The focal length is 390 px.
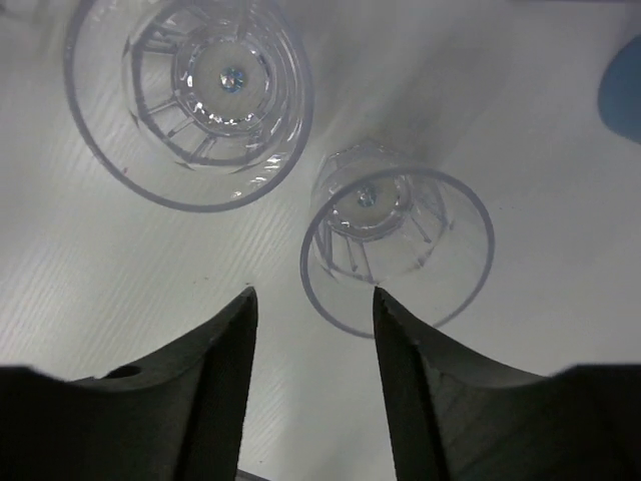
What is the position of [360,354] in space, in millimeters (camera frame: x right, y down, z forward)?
(32, 88, 304)

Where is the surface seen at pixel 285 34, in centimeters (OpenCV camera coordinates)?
(-1.7, -10.8, 20.4)

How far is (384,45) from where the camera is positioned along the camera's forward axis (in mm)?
209

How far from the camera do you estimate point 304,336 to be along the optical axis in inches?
11.53

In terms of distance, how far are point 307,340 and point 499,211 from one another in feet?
0.533

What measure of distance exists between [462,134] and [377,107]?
0.180 feet

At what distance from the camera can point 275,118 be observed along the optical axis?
222 millimetres

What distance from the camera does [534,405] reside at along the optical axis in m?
0.043

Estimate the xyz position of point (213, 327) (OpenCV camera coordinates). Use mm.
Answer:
(-28, 23, 106)

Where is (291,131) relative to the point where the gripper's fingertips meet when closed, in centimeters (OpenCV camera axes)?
(-1.4, -8.4, 7.7)

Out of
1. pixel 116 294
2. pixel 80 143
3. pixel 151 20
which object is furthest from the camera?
pixel 116 294

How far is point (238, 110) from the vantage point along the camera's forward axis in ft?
0.719

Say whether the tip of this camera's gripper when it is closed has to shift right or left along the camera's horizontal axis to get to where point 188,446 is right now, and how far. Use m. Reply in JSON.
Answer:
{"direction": "left", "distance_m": 0.022}

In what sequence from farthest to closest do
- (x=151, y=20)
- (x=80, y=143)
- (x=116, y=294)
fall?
(x=116, y=294) → (x=80, y=143) → (x=151, y=20)

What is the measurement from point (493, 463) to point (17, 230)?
0.286 meters

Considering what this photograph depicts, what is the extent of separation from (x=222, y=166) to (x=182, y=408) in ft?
0.603

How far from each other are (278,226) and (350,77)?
9.9 centimetres

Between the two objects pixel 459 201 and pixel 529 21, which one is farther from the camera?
pixel 459 201

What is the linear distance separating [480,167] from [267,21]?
0.492 ft

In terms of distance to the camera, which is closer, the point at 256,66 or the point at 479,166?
the point at 256,66

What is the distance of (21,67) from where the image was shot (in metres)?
0.202

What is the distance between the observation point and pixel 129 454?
0.055m

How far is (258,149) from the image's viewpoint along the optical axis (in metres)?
0.229

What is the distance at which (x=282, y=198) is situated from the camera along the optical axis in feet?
0.800

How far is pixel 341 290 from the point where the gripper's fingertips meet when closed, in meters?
0.129

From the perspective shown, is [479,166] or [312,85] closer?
[312,85]

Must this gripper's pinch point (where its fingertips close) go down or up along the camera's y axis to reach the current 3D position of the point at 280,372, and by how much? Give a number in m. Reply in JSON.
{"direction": "down", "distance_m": 0.082}
